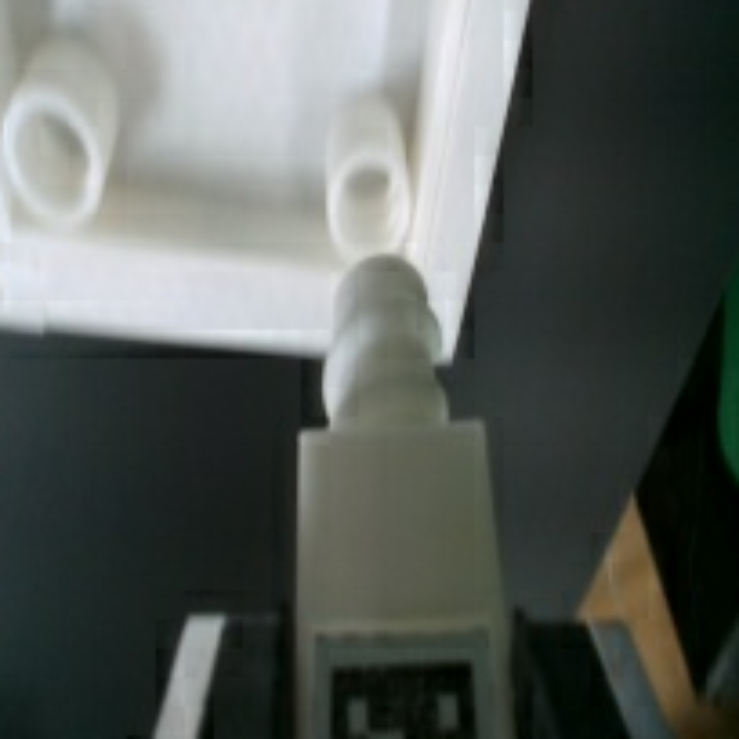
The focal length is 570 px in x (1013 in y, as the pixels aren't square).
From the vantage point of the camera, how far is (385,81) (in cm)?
22.8

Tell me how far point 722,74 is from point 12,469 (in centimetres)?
35.3

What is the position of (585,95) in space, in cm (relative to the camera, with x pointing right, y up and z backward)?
(9.1, 6.5, -24.2)

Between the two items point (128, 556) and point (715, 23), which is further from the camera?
point (128, 556)

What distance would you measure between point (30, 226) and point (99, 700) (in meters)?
0.238

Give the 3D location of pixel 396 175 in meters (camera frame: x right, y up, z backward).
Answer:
(0.010, 0.042, -0.219)

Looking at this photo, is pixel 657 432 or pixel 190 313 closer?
pixel 190 313

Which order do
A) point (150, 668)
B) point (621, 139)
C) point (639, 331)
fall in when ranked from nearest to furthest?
point (621, 139) < point (639, 331) < point (150, 668)

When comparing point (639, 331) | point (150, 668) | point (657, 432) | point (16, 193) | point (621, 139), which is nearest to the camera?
point (16, 193)

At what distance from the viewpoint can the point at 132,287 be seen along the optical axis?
225 mm

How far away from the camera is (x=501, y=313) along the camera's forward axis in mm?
285

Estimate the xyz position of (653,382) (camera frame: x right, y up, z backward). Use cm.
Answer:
(15.5, -0.4, -31.5)

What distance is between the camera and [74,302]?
0.226m

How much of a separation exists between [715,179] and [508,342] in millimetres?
101

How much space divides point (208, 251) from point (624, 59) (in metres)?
0.175

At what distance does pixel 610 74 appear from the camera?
23.9cm

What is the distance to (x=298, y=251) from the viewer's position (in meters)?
0.234

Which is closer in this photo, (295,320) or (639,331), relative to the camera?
(295,320)

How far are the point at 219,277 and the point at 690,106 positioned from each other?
205 millimetres

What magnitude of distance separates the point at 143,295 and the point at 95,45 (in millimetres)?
55

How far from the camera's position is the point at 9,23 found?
20.4 cm

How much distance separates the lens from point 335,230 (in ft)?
0.727

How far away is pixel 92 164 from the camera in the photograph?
0.209 meters
